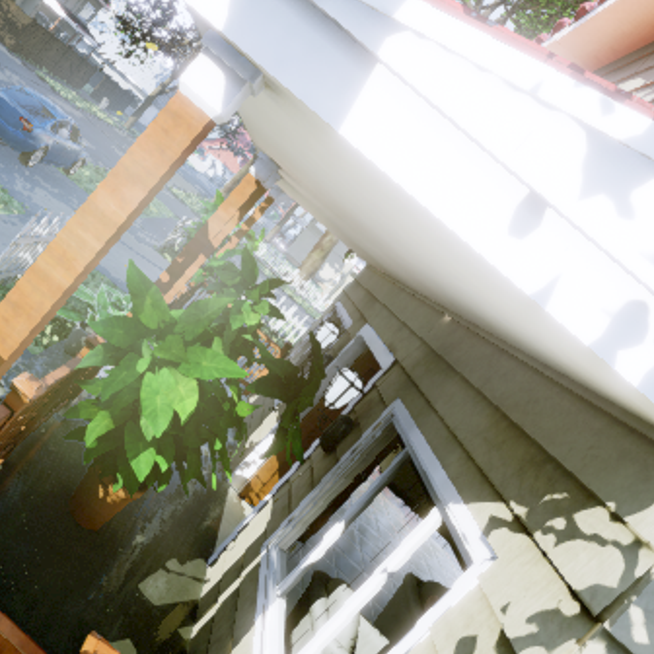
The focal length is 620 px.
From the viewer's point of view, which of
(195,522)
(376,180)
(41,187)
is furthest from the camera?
(41,187)

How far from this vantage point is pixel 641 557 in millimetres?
1962

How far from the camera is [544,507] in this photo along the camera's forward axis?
2.43m

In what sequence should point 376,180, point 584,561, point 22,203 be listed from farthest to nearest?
point 22,203
point 584,561
point 376,180

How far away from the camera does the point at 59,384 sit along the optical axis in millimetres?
3888

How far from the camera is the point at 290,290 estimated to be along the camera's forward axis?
35.4 metres

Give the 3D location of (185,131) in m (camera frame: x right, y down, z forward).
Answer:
(-0.42, -0.58, 1.74)

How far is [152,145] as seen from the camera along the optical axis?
68.6 inches

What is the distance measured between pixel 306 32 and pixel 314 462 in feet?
12.2

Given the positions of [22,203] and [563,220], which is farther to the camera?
[22,203]

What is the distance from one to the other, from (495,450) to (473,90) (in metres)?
1.75

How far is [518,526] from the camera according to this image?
248cm

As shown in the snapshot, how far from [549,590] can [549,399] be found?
93 cm

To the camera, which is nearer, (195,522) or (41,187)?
(195,522)

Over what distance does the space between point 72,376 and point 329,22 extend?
10.4 ft

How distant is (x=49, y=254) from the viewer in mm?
1779

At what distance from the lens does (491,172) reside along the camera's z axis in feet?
5.64

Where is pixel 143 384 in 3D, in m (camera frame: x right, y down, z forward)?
(-1.05, 0.31, 3.48)

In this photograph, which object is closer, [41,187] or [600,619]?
[600,619]

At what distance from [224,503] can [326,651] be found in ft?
7.96

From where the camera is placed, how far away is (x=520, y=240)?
1.76m

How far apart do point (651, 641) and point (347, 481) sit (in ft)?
8.31

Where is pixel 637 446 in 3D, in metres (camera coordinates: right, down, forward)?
(0.99, 0.37, 2.27)
